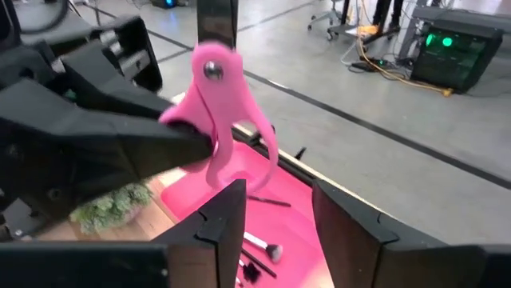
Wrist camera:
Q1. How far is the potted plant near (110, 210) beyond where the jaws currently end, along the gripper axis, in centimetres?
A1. 24 centimetres more.

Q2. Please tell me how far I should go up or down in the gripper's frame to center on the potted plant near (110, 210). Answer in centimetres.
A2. Shift 18 centimetres down.

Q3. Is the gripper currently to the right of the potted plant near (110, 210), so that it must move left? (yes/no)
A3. Yes.

